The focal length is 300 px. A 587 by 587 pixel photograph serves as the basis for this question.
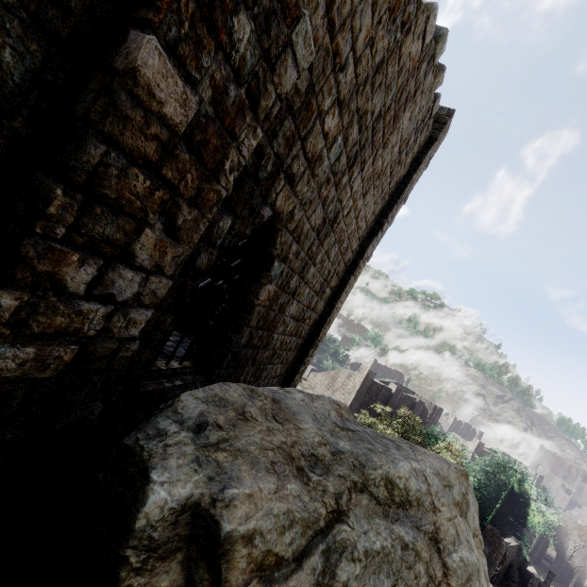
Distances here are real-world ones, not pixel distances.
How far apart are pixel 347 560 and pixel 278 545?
31.3 inches

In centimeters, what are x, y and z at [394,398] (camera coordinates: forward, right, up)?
(3762, 1252, -1312)

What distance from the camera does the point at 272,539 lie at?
83.0 inches

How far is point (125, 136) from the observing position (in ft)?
6.02

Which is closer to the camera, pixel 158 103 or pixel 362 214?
pixel 158 103

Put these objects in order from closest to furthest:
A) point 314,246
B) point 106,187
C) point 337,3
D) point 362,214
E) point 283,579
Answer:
point 106,187 → point 283,579 → point 337,3 → point 314,246 → point 362,214

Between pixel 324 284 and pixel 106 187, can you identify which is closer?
pixel 106 187

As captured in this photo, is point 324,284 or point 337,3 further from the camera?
point 324,284

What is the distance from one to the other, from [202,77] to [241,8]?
537 millimetres

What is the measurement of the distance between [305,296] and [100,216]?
251 inches

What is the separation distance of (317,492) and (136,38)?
11.8ft

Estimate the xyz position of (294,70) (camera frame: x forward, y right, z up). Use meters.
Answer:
(2.85, 0.01, 2.10)

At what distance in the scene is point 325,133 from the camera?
4678 millimetres

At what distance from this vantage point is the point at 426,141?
10.8 m

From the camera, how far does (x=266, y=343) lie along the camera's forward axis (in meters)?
7.29

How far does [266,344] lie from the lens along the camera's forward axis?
733 centimetres

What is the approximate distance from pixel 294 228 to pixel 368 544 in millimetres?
4511

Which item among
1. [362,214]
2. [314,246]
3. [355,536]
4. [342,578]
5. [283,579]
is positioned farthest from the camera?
[362,214]

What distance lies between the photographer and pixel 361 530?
9.38 feet

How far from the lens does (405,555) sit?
3.22 m

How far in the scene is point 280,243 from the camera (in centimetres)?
535

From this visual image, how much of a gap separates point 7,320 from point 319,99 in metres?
4.13

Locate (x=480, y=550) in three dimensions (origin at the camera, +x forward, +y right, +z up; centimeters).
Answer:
(529, 329, -451)
